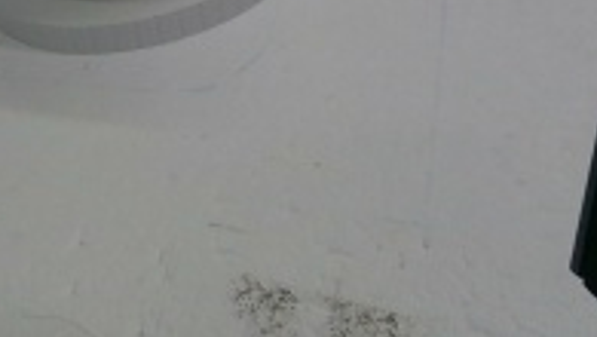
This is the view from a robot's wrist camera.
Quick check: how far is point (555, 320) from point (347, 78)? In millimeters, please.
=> 117
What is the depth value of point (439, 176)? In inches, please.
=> 9.0
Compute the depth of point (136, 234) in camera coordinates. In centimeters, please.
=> 21.6
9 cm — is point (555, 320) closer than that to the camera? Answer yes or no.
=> No
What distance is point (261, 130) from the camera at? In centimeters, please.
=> 24.8
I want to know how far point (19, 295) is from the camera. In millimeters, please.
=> 200
